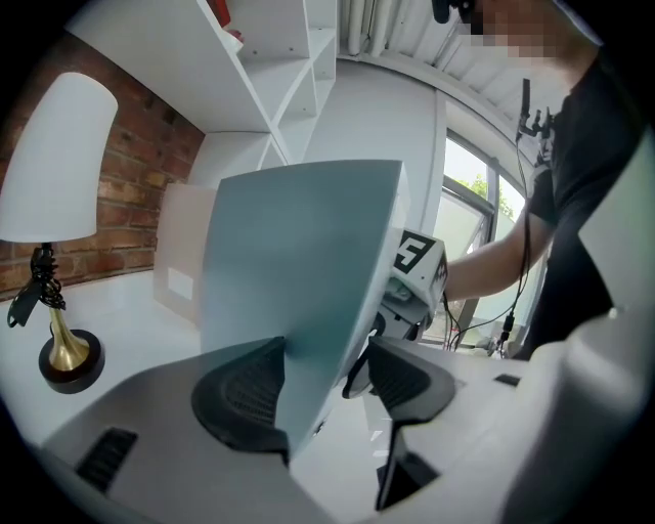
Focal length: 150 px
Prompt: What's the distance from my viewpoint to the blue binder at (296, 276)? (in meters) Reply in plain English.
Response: The depth of the blue binder at (296, 276) is 0.093 meters.

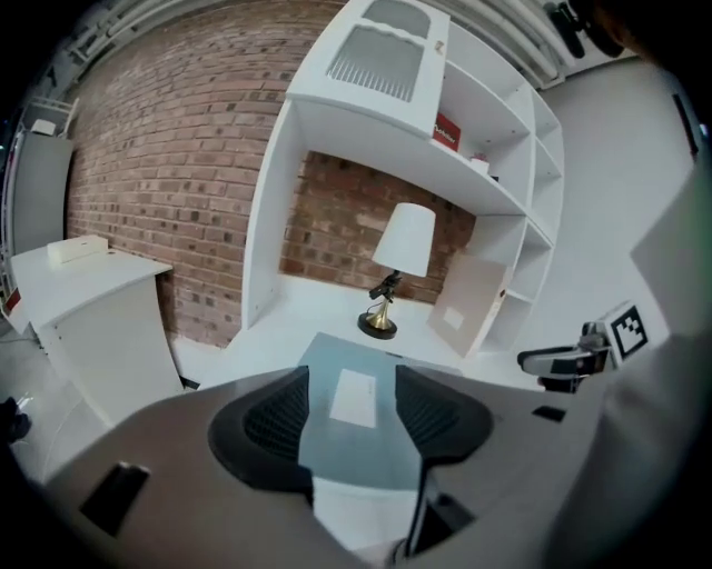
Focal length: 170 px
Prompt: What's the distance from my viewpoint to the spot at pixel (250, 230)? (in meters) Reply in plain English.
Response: The depth of the spot at pixel (250, 230) is 0.286 meters.

